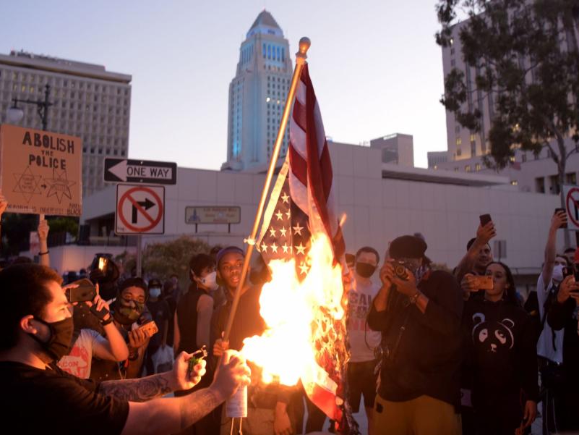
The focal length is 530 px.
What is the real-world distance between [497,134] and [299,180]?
83.8 ft

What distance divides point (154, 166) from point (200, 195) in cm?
3467

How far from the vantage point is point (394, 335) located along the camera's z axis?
434cm

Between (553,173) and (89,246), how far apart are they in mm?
54253

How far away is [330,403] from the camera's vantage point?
3.36 m

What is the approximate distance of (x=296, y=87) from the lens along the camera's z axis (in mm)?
3604

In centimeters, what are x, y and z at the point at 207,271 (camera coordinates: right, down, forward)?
(-88, 58, 575)

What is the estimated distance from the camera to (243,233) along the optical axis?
4099 centimetres

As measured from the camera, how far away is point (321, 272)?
11.7 ft

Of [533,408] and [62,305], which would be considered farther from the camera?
[533,408]

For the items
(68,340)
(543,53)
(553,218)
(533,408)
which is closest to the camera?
(68,340)

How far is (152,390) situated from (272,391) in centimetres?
140

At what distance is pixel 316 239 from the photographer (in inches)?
144

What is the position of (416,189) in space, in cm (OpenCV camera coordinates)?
(1154, -249, 4870)

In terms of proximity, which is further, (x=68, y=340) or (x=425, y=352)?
(x=425, y=352)

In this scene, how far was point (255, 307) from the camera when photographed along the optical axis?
178 inches

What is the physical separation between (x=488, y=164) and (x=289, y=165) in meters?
26.6

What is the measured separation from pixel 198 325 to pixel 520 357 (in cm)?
300

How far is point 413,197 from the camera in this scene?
48.5m

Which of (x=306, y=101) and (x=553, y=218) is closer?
(x=306, y=101)

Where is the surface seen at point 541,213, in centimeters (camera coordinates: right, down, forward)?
(2669, -38, 5709)

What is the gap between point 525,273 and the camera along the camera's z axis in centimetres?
5465

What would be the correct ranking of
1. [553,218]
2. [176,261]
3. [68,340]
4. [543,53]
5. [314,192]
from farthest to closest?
[176,261] → [543,53] → [553,218] → [314,192] → [68,340]
